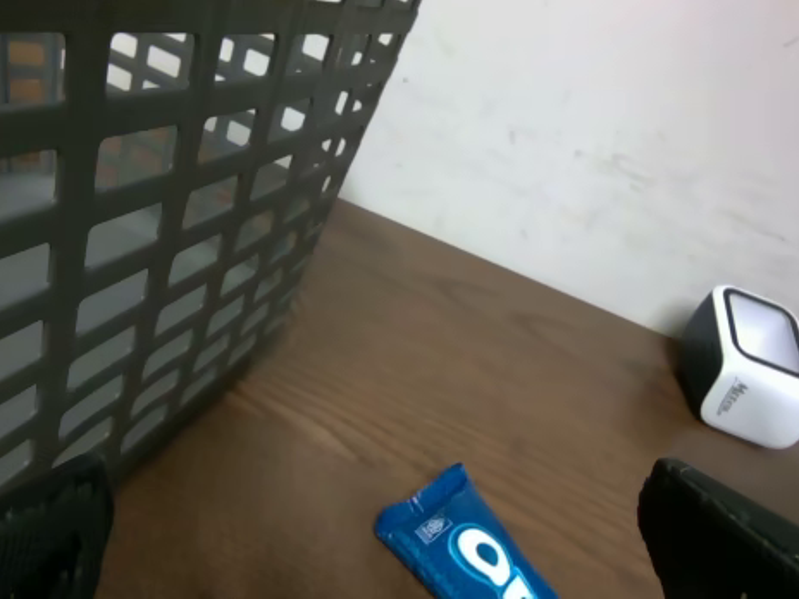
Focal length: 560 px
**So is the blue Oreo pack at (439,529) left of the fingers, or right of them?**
The blue Oreo pack at (439,529) is positioned to the gripper's right.

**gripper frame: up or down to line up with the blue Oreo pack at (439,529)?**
In the gripper frame, pointing straight at the blue Oreo pack at (439,529) requires the gripper to move down.

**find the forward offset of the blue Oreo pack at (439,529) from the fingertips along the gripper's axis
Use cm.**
In the pointing direction, the distance still to close between the jaws and the blue Oreo pack at (439,529) is 12 cm.

